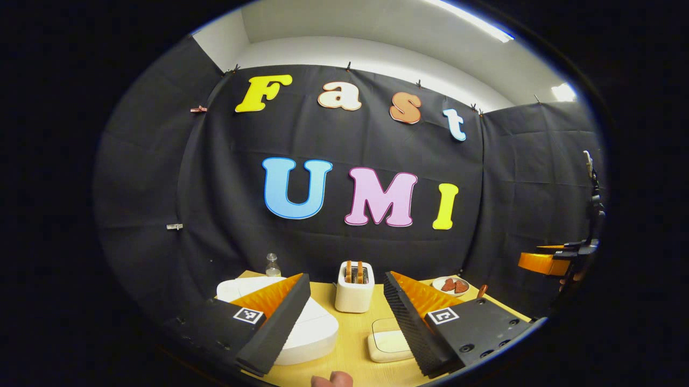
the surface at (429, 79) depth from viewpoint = 870 mm
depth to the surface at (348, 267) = 551 mm
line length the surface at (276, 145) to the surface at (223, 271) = 797 mm
